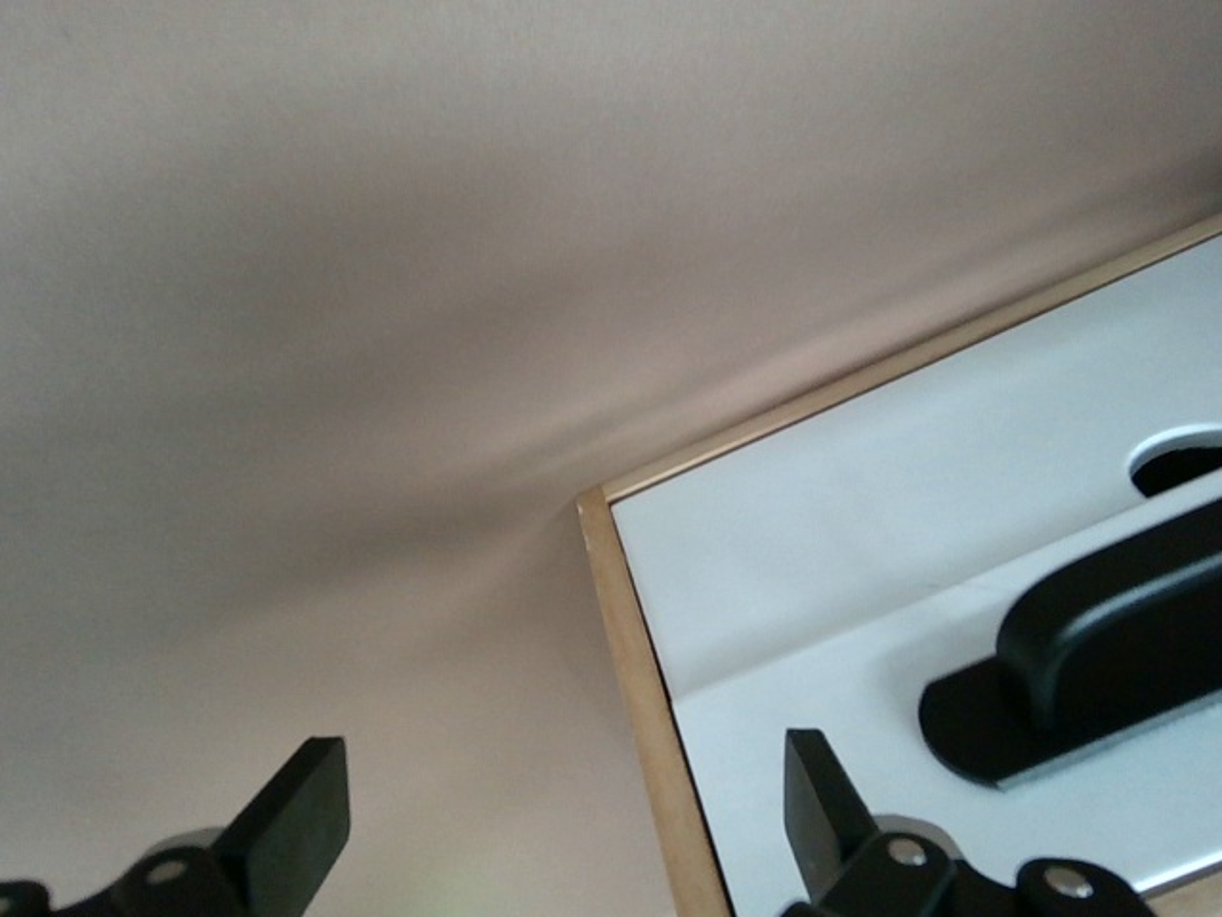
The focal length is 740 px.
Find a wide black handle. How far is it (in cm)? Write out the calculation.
Pixel: (1089, 660)
Edge pixels: (1052, 574), (1121, 731)
Size in pixels = sqrt((1121 - 1052)^2 + (731 - 574)^2) = 171 px
True size: about 3.8 cm
Depth = focal length * true size / size in pixels = 740 * 3.8 / 171 = 16.4 cm
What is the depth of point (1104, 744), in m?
0.167
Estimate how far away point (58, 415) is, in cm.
23.6
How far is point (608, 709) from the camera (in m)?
0.363
